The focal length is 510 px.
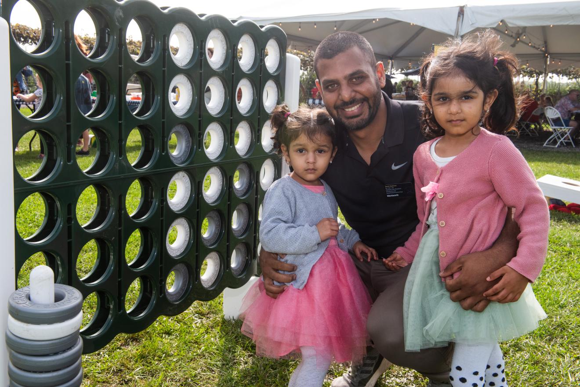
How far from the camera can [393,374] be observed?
2455mm

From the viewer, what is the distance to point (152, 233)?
82.2 inches

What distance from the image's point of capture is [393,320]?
1.95 metres

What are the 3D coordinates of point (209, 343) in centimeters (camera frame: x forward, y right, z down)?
(261, -41, 77)

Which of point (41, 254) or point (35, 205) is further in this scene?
point (35, 205)

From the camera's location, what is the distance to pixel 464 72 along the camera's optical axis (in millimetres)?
1783

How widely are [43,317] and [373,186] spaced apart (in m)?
1.47

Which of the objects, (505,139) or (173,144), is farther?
(173,144)

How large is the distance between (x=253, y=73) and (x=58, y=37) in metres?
1.06

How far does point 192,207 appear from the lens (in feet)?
7.33

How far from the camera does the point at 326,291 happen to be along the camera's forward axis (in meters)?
2.05

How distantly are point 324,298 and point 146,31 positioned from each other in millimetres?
1240

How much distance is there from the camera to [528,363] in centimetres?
251

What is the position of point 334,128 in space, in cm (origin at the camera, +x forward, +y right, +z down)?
(224, 19, -28)

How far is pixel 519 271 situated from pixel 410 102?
1.11 meters

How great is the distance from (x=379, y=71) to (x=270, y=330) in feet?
4.37

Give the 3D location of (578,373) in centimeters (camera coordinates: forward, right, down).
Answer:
(243, 138, 86)

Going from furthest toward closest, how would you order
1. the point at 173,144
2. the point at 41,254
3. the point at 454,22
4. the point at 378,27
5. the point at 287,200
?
the point at 378,27
the point at 173,144
the point at 454,22
the point at 41,254
the point at 287,200

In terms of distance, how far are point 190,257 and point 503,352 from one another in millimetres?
1677

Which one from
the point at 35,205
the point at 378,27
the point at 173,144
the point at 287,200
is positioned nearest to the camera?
the point at 287,200

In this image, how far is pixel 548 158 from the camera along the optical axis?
923 centimetres

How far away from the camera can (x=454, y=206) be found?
71.7 inches

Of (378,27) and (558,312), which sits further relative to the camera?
(378,27)
